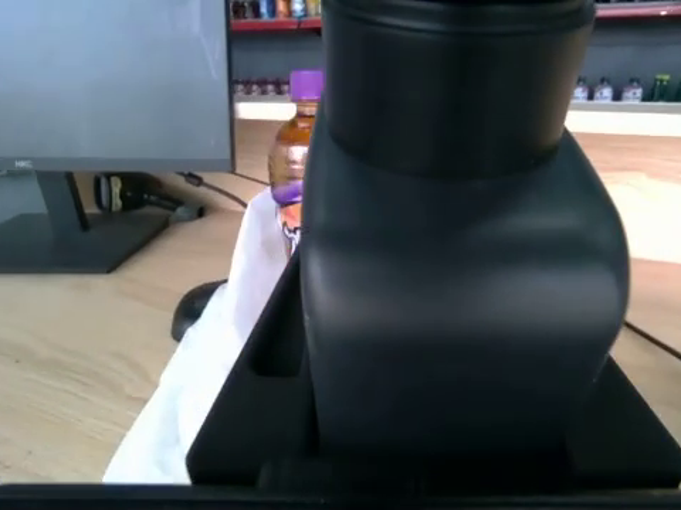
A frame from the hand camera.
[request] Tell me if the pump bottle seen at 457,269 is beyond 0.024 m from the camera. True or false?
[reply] True.
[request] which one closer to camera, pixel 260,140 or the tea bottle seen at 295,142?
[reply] The tea bottle seen at 295,142.
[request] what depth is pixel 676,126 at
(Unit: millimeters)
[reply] ~392 mm.
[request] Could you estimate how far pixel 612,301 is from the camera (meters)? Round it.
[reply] ~0.05 m.
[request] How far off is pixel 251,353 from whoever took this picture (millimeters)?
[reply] ~87 mm.
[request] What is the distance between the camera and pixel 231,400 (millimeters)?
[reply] ~79 mm.
